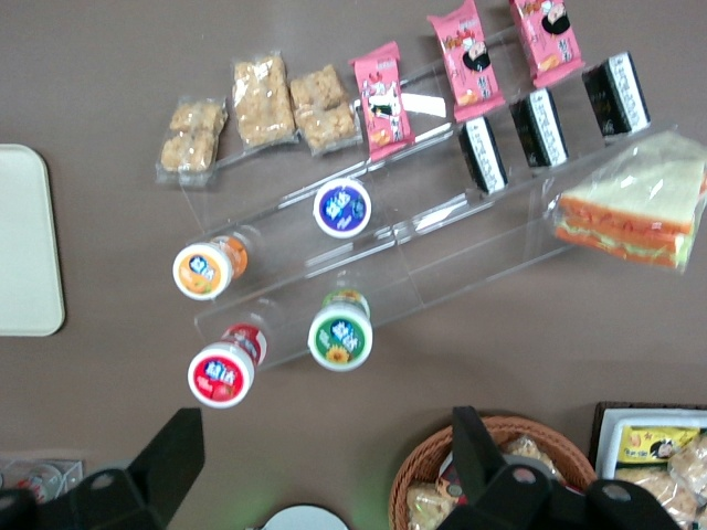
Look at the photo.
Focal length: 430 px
How much depth separates the green gum at pixel 340,335 from point 211,216? (Unit: mm) ~218 mm
Which is at a greater distance from the camera, point 523,82 or point 571,440? point 571,440
How far is the cream tray at pixel 22,244 from where the picture was taken? (Unit: mm) ~593 mm
please estimate depth for point 652,459
(Unit: mm) ~589 mm
distance camera point 213,454
(Unit: mm) ~648 mm
